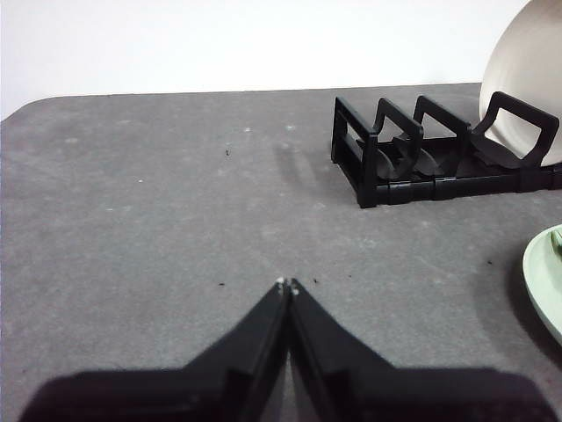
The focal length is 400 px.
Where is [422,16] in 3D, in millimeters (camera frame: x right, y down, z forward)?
(244, -353, 724)

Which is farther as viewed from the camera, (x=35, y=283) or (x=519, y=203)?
(x=519, y=203)

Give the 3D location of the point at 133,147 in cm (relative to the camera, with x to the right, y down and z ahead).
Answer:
(-20.1, -8.4, 52.4)

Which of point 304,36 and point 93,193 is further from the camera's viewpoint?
point 304,36

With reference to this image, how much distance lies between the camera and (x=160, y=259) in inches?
13.12

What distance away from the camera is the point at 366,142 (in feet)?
1.232

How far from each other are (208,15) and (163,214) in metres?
0.443

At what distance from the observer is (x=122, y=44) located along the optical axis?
0.684 m

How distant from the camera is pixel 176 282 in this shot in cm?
31.1

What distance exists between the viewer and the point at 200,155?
0.508 m

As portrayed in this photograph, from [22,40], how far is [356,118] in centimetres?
60.0

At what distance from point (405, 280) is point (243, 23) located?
561 millimetres

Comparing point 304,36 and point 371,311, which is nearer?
point 371,311

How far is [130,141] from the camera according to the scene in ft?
1.767

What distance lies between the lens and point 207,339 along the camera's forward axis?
265 millimetres

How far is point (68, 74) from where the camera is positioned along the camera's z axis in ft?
2.286

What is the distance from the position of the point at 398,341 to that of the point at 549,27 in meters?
0.416

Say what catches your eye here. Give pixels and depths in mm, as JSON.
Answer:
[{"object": "plate", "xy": [546, 280], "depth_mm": 307}]
